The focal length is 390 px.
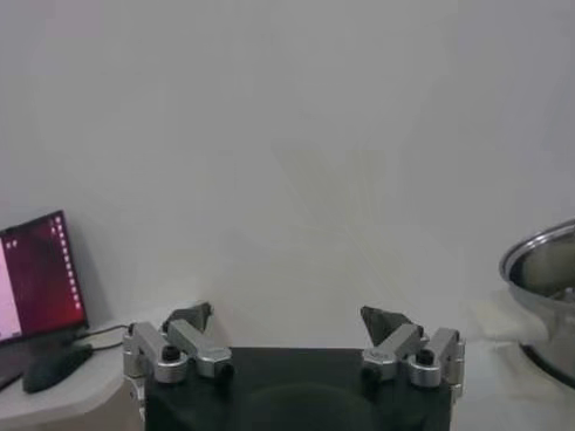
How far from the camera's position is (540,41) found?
1.994 feet

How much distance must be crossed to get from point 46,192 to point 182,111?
0.361 m

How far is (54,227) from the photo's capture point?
2.600 feet

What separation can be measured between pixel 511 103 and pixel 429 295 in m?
0.345

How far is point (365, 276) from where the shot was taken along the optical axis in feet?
2.332

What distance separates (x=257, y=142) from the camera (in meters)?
0.714

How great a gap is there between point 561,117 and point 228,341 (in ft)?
2.306

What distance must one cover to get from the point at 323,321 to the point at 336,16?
0.546 metres

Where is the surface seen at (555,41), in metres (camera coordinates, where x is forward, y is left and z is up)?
(0.604, -0.411, 0.267)

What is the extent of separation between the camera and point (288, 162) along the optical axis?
27.89 inches

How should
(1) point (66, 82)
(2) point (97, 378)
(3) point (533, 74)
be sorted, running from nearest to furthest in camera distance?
(2) point (97, 378) → (3) point (533, 74) → (1) point (66, 82)

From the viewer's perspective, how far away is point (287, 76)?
2.257ft

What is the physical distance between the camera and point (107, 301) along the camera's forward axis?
0.816 meters

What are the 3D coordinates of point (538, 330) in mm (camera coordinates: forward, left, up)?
(326, -209, -96)

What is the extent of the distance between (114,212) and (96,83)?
261 mm

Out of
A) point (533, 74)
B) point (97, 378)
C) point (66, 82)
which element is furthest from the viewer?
point (66, 82)

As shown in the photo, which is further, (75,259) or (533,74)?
(75,259)

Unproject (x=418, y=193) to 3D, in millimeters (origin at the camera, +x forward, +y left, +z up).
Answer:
(674, -226, 37)

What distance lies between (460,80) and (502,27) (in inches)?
3.79

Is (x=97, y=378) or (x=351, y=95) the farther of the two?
(x=351, y=95)

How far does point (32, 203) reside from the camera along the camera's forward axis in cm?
81.9

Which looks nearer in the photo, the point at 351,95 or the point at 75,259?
the point at 351,95

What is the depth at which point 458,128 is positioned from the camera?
648mm
